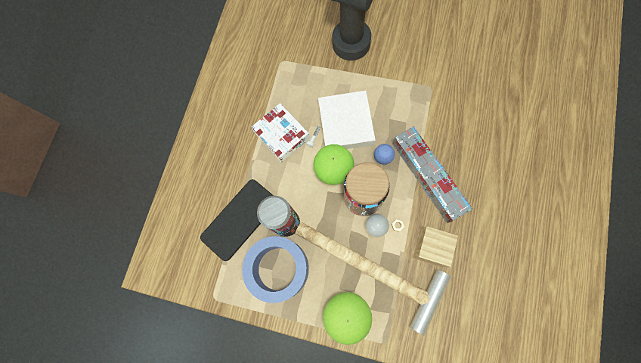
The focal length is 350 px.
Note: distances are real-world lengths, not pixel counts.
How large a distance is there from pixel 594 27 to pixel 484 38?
0.747 ft

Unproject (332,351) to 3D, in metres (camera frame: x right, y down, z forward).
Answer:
(0.042, 0.612, 1.266)

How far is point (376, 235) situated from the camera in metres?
0.627

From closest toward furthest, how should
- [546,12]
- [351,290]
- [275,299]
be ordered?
1. [275,299]
2. [351,290]
3. [546,12]

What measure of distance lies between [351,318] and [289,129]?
0.362 m

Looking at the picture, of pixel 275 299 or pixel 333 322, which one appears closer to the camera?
pixel 333 322

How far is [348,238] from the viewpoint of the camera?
65.9 cm

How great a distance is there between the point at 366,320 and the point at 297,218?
0.674 feet

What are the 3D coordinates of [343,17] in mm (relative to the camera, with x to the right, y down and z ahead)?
(43, -305, 654)

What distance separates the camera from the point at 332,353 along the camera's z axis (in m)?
1.264

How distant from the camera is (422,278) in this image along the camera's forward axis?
24.97 inches

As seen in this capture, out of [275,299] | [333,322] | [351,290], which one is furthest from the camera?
[351,290]

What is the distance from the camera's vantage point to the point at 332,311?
565 mm

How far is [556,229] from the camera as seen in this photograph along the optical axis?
2.103ft

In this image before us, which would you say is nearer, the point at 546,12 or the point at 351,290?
the point at 351,290

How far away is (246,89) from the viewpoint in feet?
2.456

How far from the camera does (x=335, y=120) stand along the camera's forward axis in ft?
2.258

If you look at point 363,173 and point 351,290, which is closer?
point 363,173

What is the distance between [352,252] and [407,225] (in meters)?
0.119

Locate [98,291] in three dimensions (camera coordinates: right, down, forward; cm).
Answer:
(-86.4, 42.9, 136.8)

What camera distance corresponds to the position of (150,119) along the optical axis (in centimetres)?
153.6

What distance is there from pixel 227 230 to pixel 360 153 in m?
0.297

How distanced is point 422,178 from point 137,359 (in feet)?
4.168
